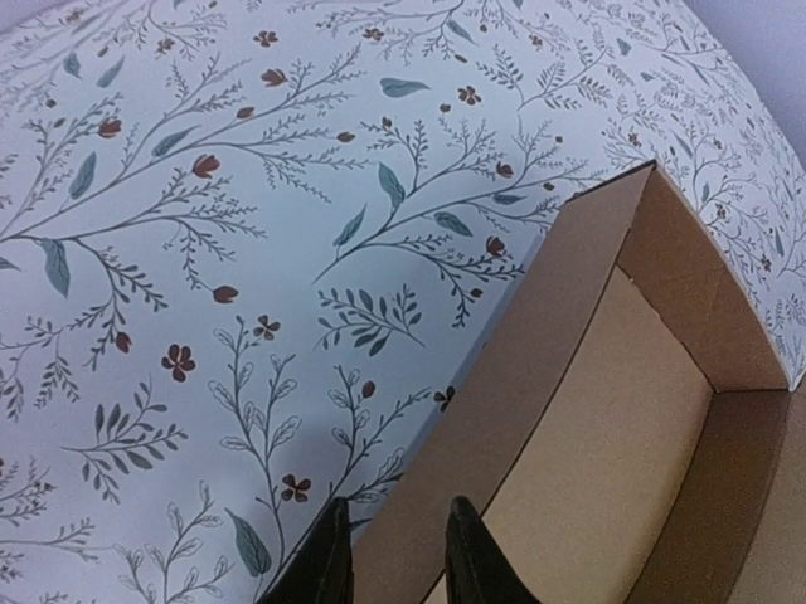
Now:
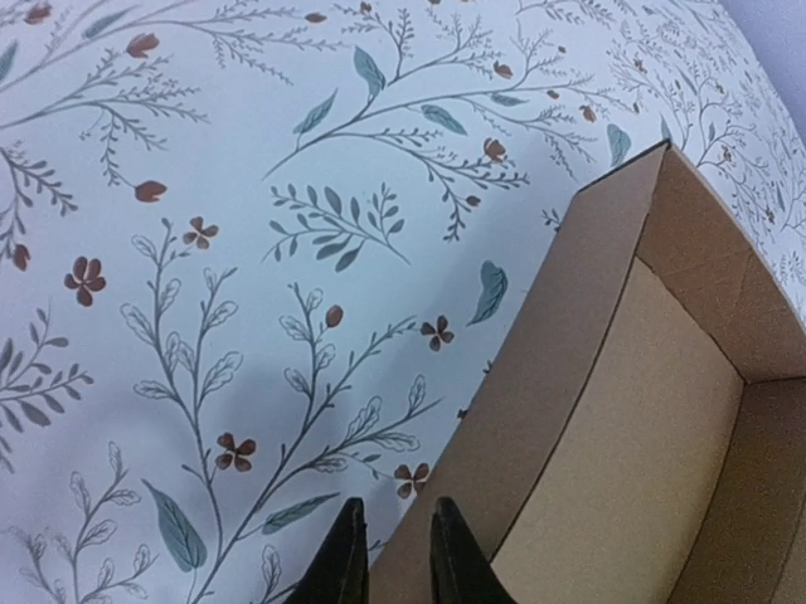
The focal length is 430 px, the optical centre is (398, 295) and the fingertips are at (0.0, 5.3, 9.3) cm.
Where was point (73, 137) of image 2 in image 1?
[157, 247]
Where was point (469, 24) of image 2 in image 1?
[475, 128]
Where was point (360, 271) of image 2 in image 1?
[388, 355]
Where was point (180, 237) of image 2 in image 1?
[251, 330]
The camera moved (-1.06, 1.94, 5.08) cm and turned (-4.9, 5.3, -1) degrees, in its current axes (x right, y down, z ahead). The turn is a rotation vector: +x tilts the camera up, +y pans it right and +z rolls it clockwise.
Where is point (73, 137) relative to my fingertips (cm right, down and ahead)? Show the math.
Same point in image 1: (157, 247)
Lens distortion: too large to triangulate
Depth ≈ 12.8 cm
Right of the camera ≈ -12.8 cm
Down from the camera ≈ -6.2 cm
From the fingertips = (right, down, depth) - fingertips = (-12.8, -6.2, 12.8) - (0.0, 5.3, 9.3) = (-12.8, -11.5, 3.5) cm
Between the fingers? no
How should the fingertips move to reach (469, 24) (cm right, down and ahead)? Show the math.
Same point in image 1: (475, 128)
Lens distortion: too large to triangulate
Depth ≈ 19.7 cm
Right of the camera ≈ 3.8 cm
Down from the camera ≈ -14.5 cm
From the fingertips = (right, down, depth) - fingertips = (3.8, -14.5, 19.7) - (0.0, 5.3, 9.3) = (3.8, -19.8, 10.4) cm
Between the fingers? no
